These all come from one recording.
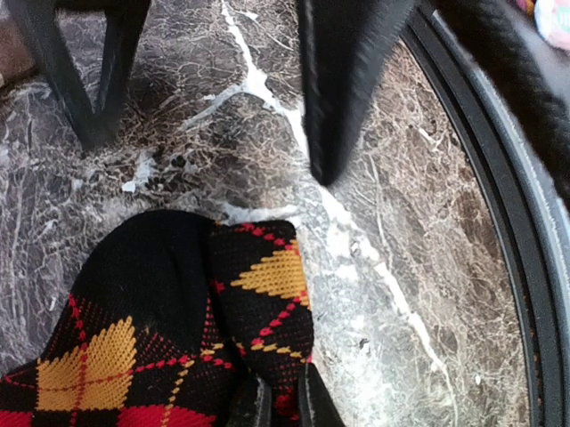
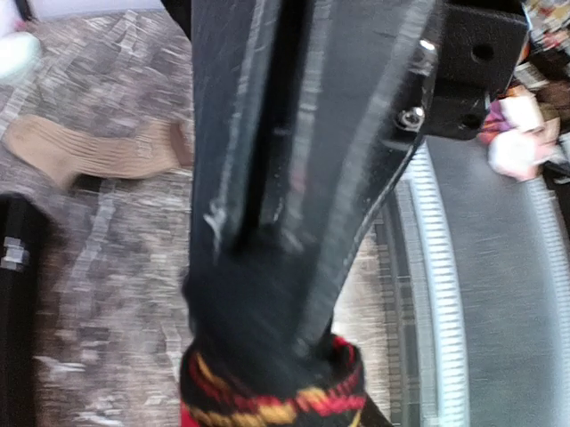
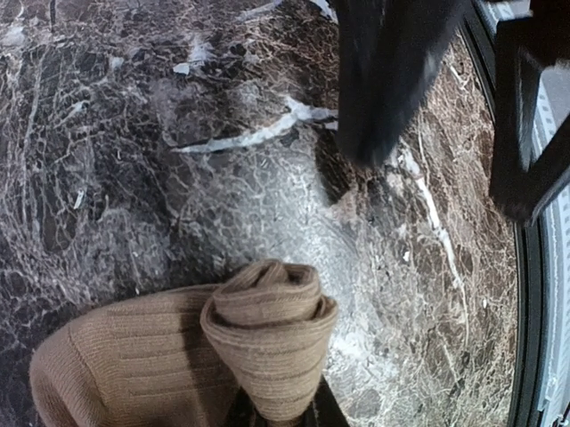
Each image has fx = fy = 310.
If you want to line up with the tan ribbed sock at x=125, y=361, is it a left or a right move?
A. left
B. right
A. left
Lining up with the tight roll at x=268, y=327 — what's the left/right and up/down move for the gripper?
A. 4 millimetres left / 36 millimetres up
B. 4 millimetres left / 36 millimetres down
A. 4 millimetres left / 36 millimetres up
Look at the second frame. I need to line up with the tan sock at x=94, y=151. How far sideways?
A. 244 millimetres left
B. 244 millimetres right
A. 244 millimetres left
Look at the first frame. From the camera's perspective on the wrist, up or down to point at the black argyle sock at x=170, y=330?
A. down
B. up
B. up
